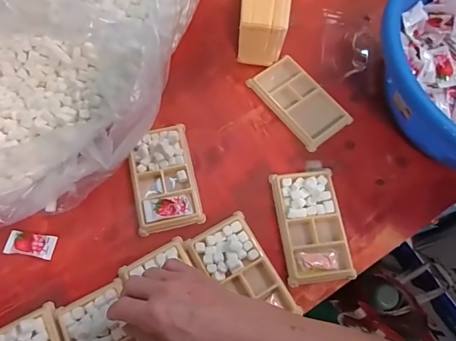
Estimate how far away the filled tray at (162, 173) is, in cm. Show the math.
Endpoints: (150, 130), (172, 229)
True size ≈ 12.8 cm
Size in pixels = √((172 - 150)² + (229 - 130)²) = 101 px
Focal length ≈ 370 px
Distance from the camera = focal length · true size / size in pixels = 370 · 12.8 / 101 = 46.9 cm
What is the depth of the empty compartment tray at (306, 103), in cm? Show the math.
Endpoints: (267, 67), (332, 136)
True size ≈ 13.2 cm
Size in pixels = √((332 - 267)² + (136 - 67)²) = 95 px
Distance from the camera = focal length · true size / size in pixels = 370 · 13.2 / 95 = 51.4 cm
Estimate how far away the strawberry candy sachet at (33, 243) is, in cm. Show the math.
Endpoints: (6, 241), (54, 248)
True size ≈ 5.8 cm
Size in pixels = √((54 - 6)² + (248 - 241)²) = 49 px
Distance from the camera = focal length · true size / size in pixels = 370 · 5.8 / 49 = 43.8 cm
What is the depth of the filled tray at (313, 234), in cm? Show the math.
Endpoints: (302, 172), (323, 282)
True size ≈ 13.7 cm
Size in pixels = √((323 - 302)² + (282 - 172)²) = 112 px
Distance from the camera = focal length · true size / size in pixels = 370 · 13.7 / 112 = 45.3 cm
